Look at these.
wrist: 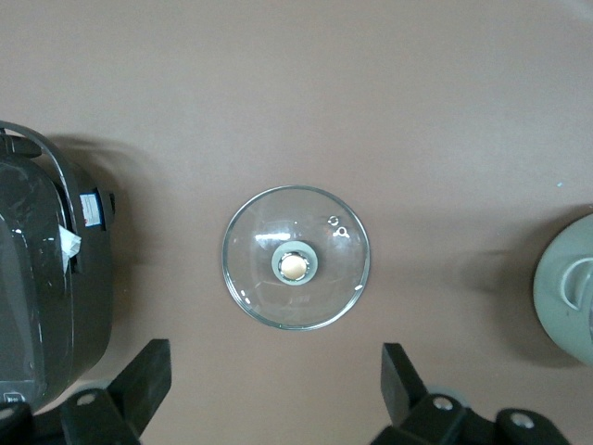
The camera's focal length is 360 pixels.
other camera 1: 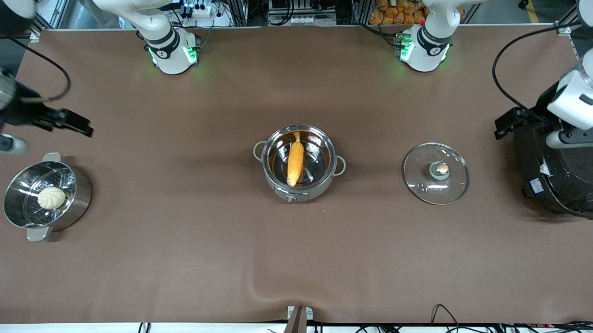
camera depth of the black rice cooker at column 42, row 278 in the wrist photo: 0.425 m.
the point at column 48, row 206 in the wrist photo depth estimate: 0.431 m.
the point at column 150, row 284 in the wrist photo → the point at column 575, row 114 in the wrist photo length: 0.727 m.
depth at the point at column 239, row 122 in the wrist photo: 0.565 m.
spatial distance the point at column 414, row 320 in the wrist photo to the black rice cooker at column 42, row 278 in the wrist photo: 0.533 m.
